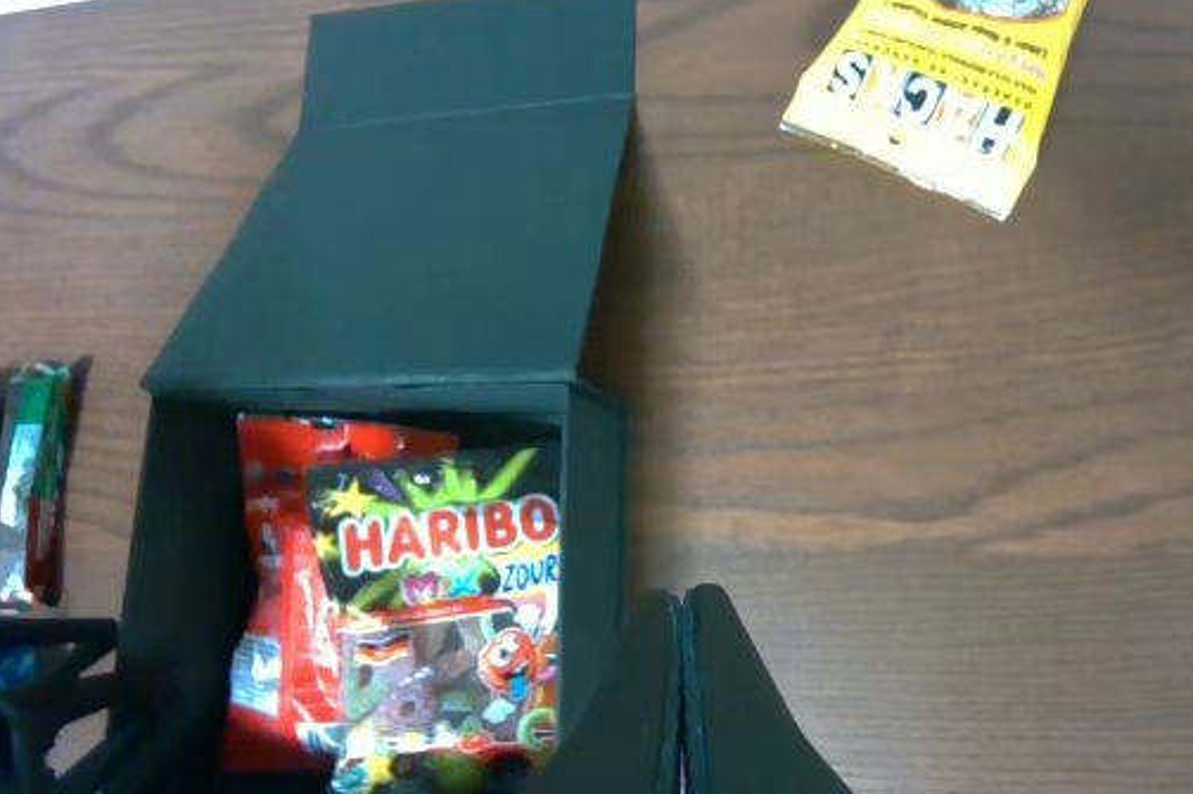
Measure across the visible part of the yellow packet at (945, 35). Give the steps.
Real span ≈ 9.8 cm
Edges: (860, 0), (1055, 81)
Apparent span = √((1055 - 860)² + (81 - 0)²) = 211 px
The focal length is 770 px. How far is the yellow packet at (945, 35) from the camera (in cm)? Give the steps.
Distance from the camera = focal length · real span / apparent span = 770 · 9.8 / 211 = 35.8 cm
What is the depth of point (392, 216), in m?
0.373
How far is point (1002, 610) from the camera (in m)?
0.324
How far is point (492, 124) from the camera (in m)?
0.410
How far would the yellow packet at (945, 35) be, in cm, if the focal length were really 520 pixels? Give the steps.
Distance from the camera = focal length · real span / apparent span = 520 · 9.8 / 211 = 24.2 cm
